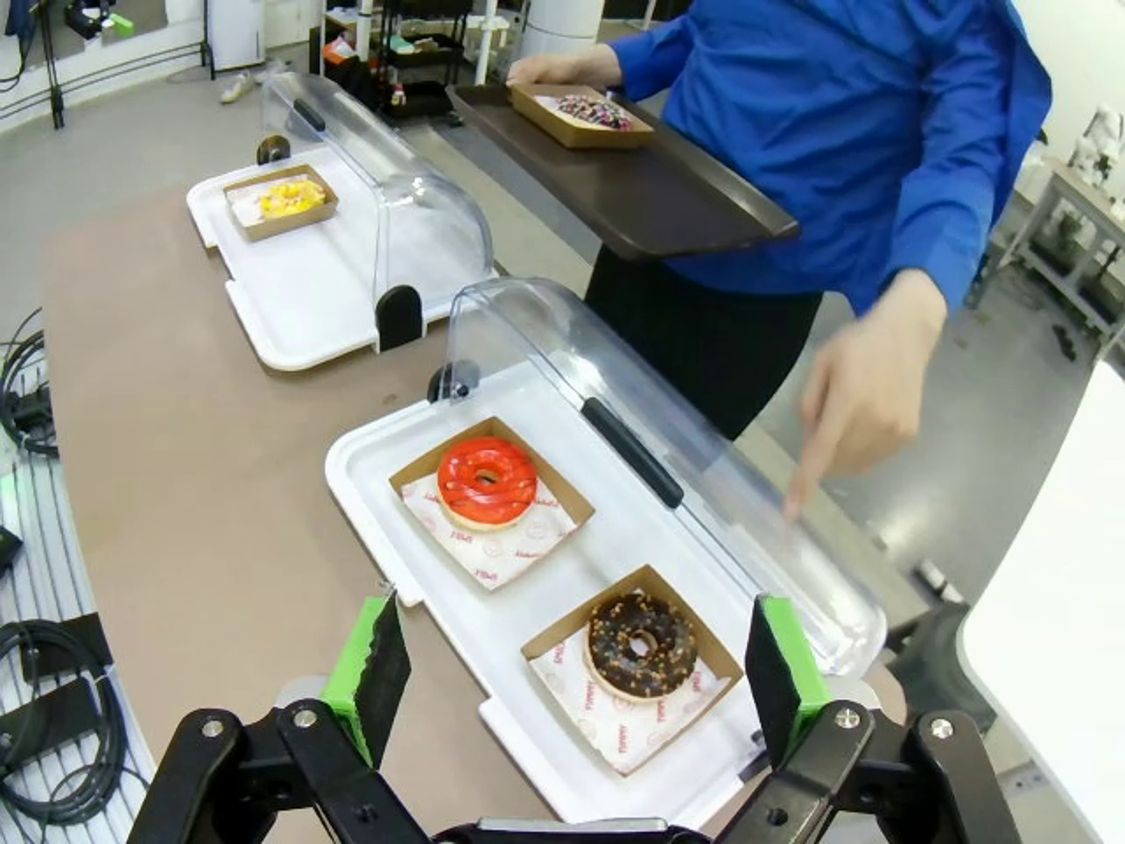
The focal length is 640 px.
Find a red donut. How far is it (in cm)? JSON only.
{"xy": [486, 475], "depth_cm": 57.0}
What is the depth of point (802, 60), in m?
0.574
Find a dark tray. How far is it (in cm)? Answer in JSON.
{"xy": [661, 201], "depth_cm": 61.0}
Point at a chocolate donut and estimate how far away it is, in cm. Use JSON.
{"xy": [635, 619], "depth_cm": 50.3}
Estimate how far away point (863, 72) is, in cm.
54.1
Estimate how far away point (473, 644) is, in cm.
49.5
